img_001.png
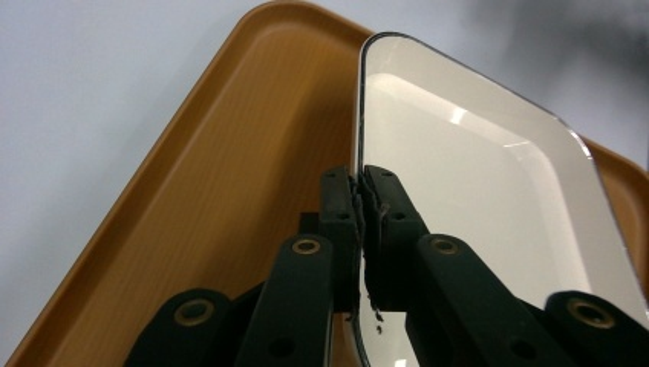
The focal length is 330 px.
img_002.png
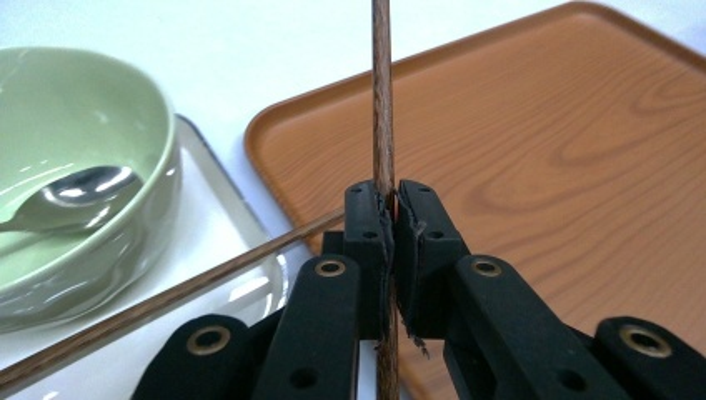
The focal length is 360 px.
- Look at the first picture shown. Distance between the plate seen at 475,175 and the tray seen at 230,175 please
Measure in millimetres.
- 137 mm
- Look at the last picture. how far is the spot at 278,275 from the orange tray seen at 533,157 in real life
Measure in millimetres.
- 175 mm
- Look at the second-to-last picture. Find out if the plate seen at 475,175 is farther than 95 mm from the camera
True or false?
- True
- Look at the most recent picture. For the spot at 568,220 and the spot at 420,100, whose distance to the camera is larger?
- The spot at 420,100
